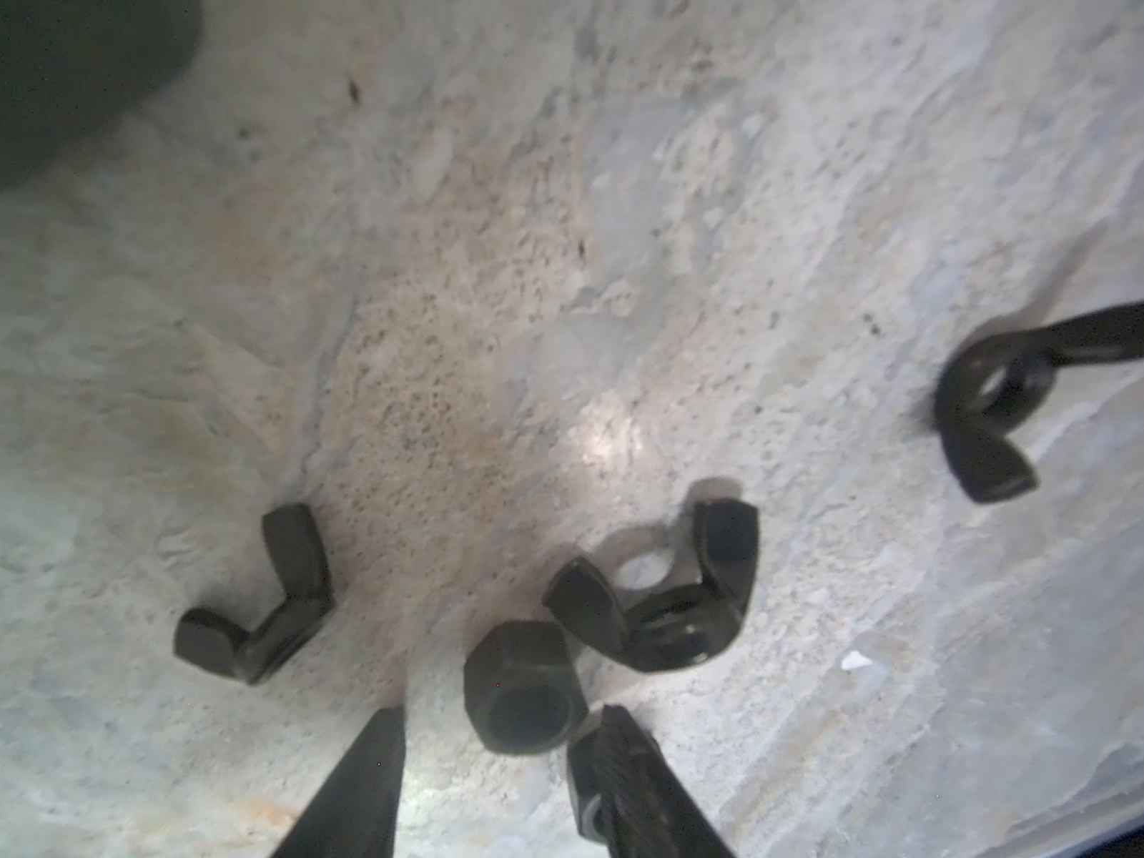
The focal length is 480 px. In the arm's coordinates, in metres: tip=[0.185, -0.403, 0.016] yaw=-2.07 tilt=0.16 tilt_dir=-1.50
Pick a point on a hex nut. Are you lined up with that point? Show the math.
Hex nut: pixel (523, 692)
Going straight down, the gripper lands at: (507, 720)
Offset right in the image ≈ 0.002 m
Offset up in the image ≈ 0.013 m
Image right, in the arm's axes = (cos(yaw), sin(yaw)) = (cos(-2.07), sin(-2.07)) = (-0.479, -0.878)
Image up, in the arm's axes = (-sin(yaw), cos(yaw)) = (0.878, -0.479)
Move = offset right × image right + offset up × image up = 0.002 × (-0.479, -0.878) + 0.013 × (0.878, -0.479) = (0.010, -0.008) m
New position = tip + move = (0.185, -0.403) + (0.010, -0.008) = (0.195, -0.411) m
Length of the move = √(0.010² + (-0.008)²) = 0.013 m
Lined up (within 0.02 m)? 0.013 < 0.02, so yes
